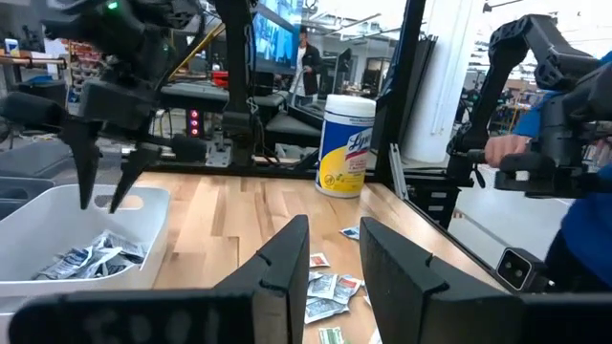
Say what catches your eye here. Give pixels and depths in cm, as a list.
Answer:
- white round lidded tub (346, 143): 61.1 cm

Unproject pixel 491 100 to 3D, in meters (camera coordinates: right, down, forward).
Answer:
(0.424, -0.172, 0.714)

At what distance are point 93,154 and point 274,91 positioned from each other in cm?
98.1

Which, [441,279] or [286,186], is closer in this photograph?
[441,279]

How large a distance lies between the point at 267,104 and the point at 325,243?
72.7 cm

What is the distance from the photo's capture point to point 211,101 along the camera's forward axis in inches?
38.09

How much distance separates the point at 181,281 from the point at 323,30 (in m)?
4.283

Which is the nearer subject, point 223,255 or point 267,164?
point 223,255

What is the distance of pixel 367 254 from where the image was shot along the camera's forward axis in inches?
3.69

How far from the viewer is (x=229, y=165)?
27.28 inches

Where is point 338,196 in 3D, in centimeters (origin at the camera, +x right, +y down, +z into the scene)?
(6.3, 4.4, 64.4)

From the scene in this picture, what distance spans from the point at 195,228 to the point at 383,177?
469mm

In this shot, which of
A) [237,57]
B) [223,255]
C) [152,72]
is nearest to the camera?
[152,72]

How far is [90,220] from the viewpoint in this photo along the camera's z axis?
0.379 m

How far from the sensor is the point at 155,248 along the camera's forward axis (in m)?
0.324

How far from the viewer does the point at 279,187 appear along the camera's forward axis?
0.652 metres

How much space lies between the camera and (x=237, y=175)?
0.688 metres

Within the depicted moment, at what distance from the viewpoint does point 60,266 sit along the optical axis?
31.3 cm
